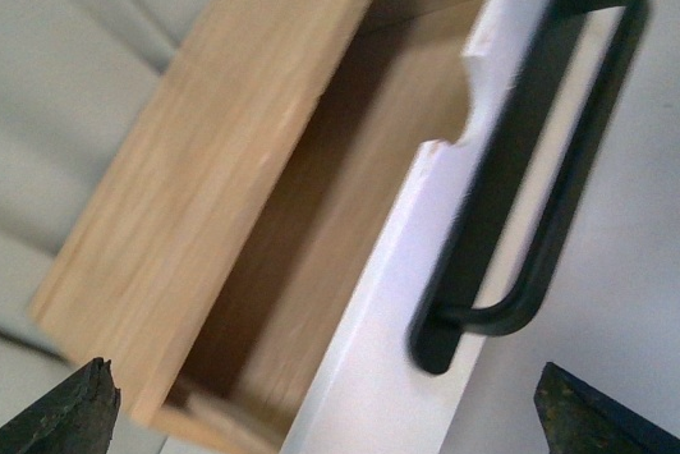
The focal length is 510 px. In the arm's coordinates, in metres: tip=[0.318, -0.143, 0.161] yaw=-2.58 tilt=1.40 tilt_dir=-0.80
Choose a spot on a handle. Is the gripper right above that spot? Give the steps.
Handle: pixel (451, 315)
Going straight down, the gripper lands at: (425, 450)
Error right in the image ≈ -0.001 m
Error up in the image ≈ 0.068 m
Image right, in the arm's axes = (cos(yaw), sin(yaw)) = (cos(-2.58), sin(-2.58)) = (-0.846, -0.533)
Image up, in the arm's axes = (-sin(yaw), cos(yaw)) = (0.533, -0.846)
Move = error right * image right + error up * image up = -0.001 * (-0.846, -0.533) + 0.068 * (0.533, -0.846) = (0.037, -0.057) m
Goal = tip + move = (0.318, -0.143) + (0.037, -0.057) = (0.355, -0.200) m
Distance to move = sqrt(0.037^2 + (-0.057)^2) = 0.068 m
Lined up (within 0.02 m)? 0.068 >= 0.02, so no
